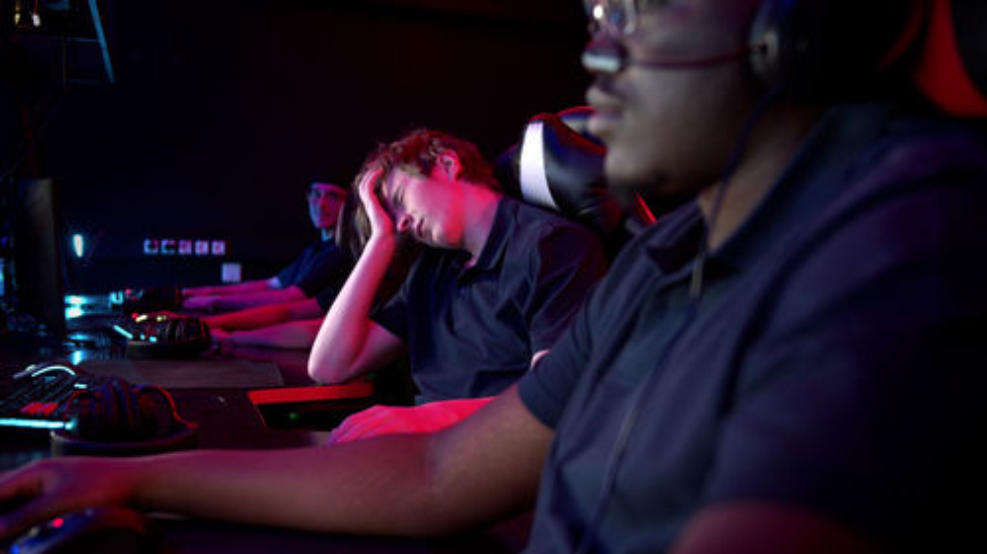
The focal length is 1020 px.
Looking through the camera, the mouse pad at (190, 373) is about 78.2 inches away.
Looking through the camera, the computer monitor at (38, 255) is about 82.1 inches away.
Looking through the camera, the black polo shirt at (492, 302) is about 82.7 inches away.
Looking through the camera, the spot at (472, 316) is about 84.0 inches away.
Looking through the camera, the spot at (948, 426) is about 34.7 inches away.
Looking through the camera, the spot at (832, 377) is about 35.6 inches away.
